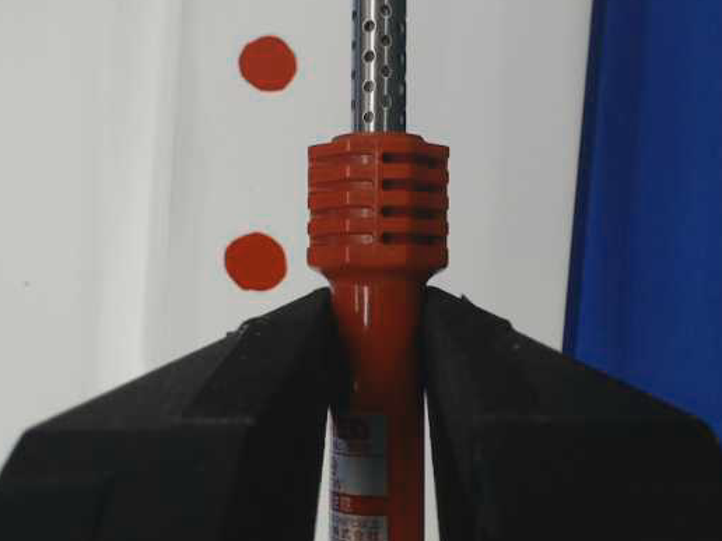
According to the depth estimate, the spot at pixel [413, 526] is 151mm from the camera.
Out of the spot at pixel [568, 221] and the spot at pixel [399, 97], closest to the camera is the spot at pixel [399, 97].
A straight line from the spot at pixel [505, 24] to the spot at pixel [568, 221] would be 73mm long.
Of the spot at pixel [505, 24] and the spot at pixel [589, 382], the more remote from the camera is the spot at pixel [505, 24].
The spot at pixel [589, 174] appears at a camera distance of 332mm.
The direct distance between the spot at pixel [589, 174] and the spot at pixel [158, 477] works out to 281mm.
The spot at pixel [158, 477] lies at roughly 75mm from the camera.
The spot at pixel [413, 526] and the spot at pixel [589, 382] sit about 65mm from each other.
